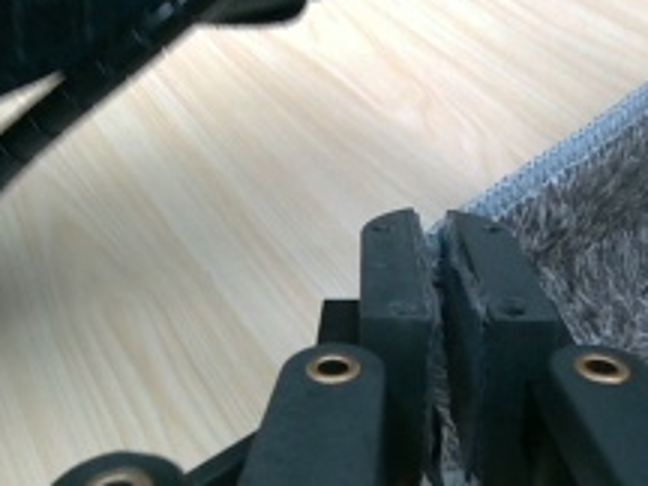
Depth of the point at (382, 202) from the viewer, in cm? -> 28.6 cm
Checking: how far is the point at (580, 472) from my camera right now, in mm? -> 61 mm
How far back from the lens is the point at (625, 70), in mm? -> 349 mm
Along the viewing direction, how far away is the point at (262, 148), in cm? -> 31.3 cm
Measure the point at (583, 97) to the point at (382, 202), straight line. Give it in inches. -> 5.3 in
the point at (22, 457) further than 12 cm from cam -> yes
